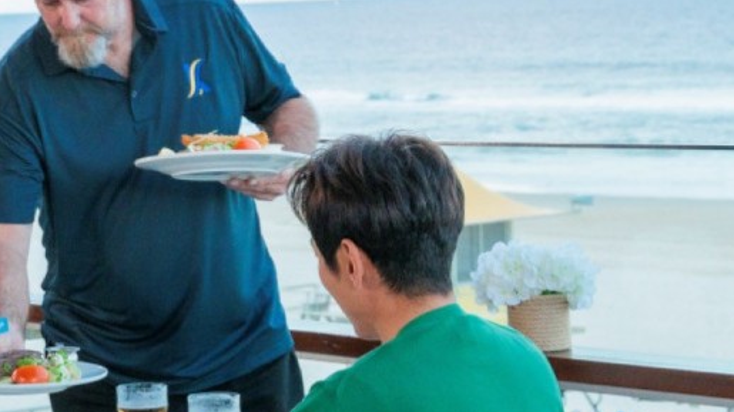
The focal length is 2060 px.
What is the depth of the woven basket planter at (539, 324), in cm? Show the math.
Opposite edges: (508, 324), (571, 324)
True size ≈ 11.4 cm
Size in the image = 571 - 508 = 63 px
Depth = focal length · true size / size in the image = 2060 · 11.4 / 63 = 372.8 cm
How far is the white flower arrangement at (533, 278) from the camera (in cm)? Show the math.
Opposite edges: (471, 276), (596, 274)
True size ≈ 22.5 cm
Size in the image = √((596 - 471)² + (276 - 274)²) = 125 px
Depth = focal length · true size / size in the image = 2060 · 22.5 / 125 = 370.8 cm
